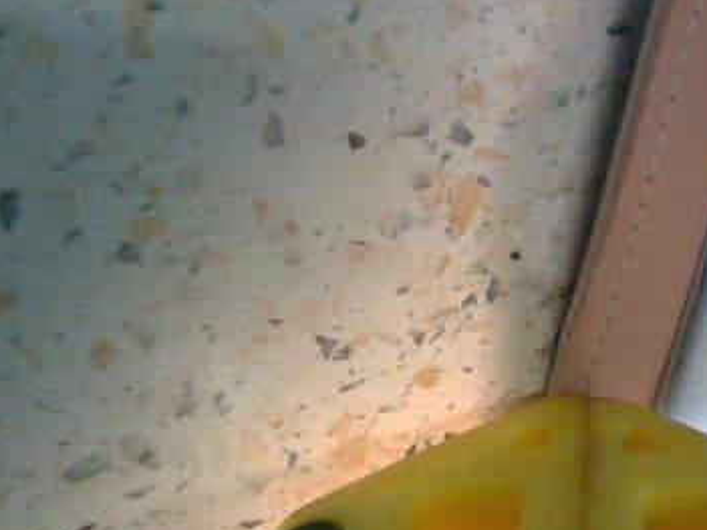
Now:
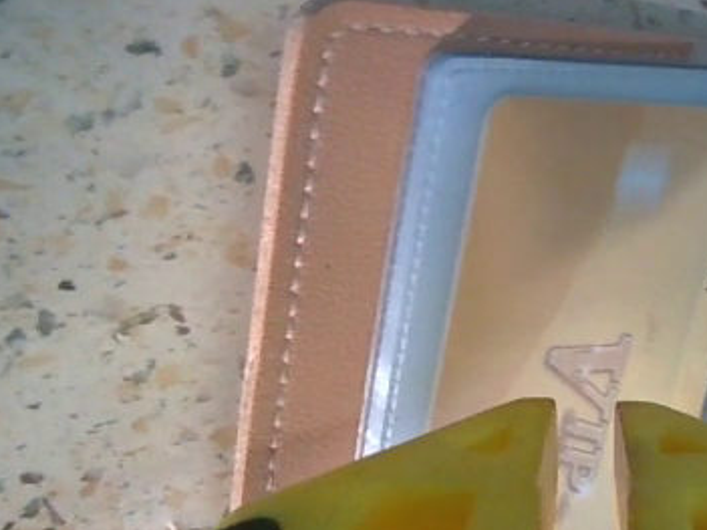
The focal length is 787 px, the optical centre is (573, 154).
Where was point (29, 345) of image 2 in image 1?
[477, 310]
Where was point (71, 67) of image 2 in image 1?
[565, 44]
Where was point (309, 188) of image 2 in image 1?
moved
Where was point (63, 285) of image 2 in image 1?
[513, 254]
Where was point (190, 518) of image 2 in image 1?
hidden
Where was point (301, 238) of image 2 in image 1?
moved
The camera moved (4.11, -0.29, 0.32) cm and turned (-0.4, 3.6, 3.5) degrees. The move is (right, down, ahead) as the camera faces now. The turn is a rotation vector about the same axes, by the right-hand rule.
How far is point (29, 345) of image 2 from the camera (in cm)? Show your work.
Same point in image 1: (477, 310)
Lens distortion: too large to triangulate
Estimated depth ~ 7.9 cm
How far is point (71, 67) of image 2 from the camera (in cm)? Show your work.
Same point in image 1: (565, 44)
Lens distortion: too large to triangulate
Estimated depth ~ 7.3 cm
